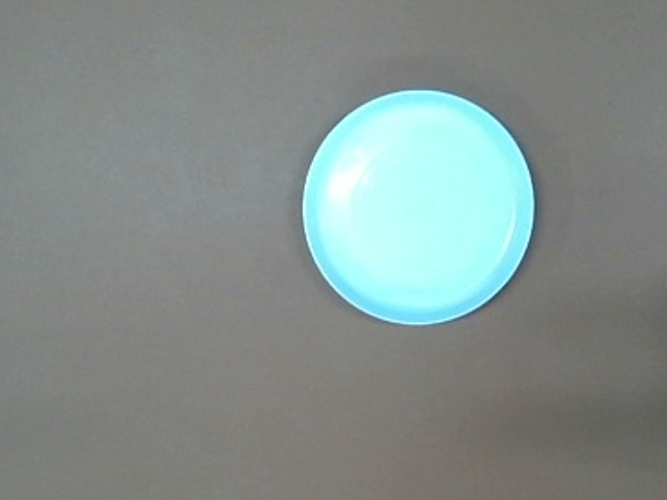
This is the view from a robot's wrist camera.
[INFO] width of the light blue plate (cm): 18.5
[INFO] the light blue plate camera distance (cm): 57.3
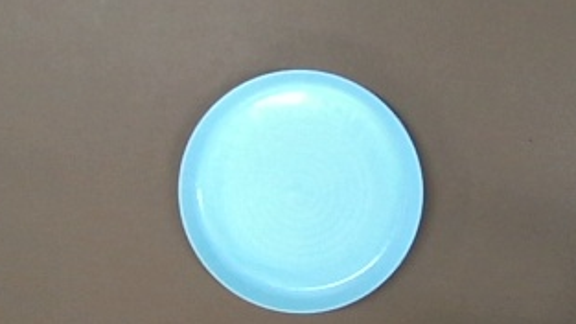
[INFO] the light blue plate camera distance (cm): 54.9
